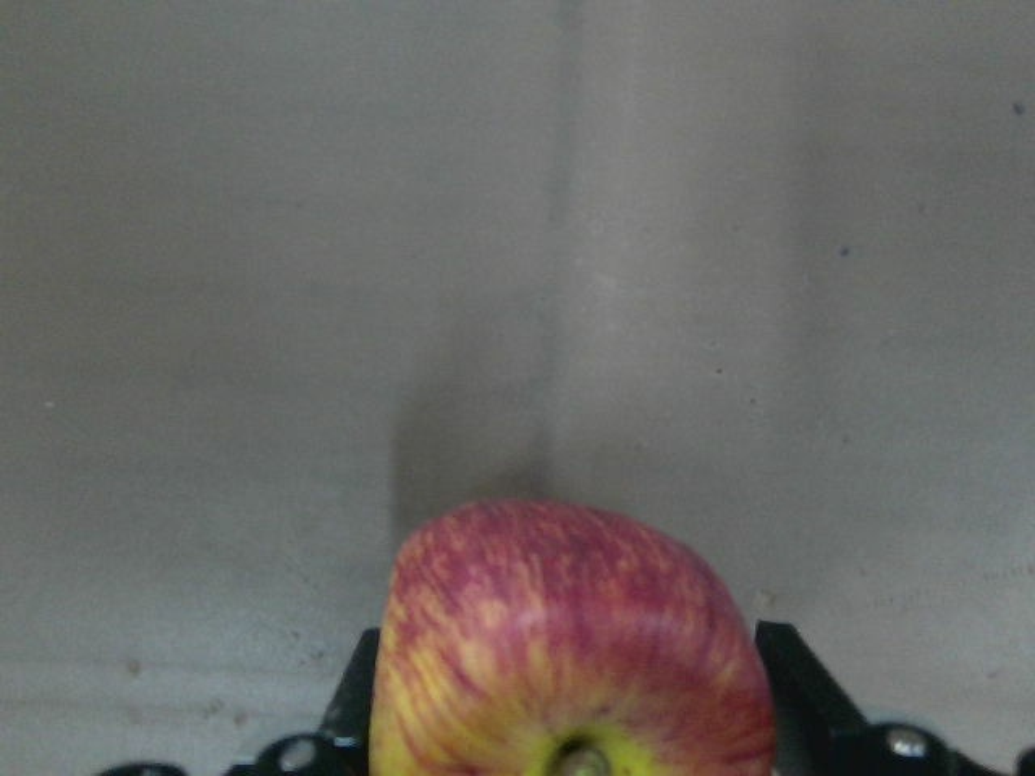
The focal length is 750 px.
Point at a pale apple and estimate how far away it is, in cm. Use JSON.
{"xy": [561, 639], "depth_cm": 10.2}
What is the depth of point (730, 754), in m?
0.11
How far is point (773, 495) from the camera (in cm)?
16.3
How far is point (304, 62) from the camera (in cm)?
15.6
